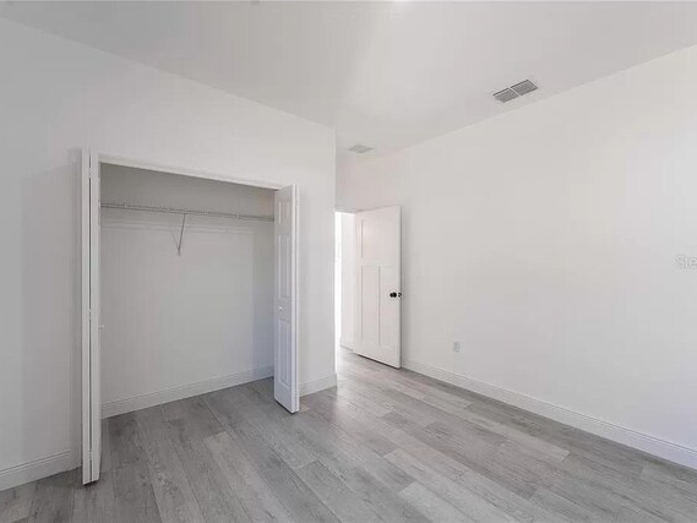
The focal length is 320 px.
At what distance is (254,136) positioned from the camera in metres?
3.12

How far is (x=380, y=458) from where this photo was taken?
91.4 inches

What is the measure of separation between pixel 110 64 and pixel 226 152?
959 mm

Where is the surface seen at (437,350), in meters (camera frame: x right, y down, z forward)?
(1.09, 1.09, 3.87)

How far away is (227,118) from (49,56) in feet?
3.86

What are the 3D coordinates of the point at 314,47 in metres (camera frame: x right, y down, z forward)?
(-0.24, -1.53, 2.29)

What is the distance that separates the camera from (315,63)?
2478mm

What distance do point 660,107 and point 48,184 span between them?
4.38m

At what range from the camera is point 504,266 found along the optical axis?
3.23 meters

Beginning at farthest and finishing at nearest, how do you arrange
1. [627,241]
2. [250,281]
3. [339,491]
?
[250,281] → [627,241] → [339,491]

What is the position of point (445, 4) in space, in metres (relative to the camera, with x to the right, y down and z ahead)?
(0.58, -1.52, 1.89)

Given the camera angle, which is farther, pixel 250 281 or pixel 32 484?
pixel 250 281

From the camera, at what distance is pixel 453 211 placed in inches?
146

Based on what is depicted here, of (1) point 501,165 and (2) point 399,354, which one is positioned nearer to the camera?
(1) point 501,165

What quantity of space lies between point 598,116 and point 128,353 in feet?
15.3

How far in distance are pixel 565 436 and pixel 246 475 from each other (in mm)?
2500

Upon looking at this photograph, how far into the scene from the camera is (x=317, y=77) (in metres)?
2.67

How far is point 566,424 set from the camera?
277 centimetres

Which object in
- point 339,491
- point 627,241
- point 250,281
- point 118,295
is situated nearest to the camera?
point 339,491

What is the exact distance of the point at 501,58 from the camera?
237 cm

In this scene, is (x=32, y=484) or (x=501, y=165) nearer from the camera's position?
(x=32, y=484)

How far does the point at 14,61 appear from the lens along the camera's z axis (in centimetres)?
213

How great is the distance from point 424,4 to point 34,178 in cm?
272
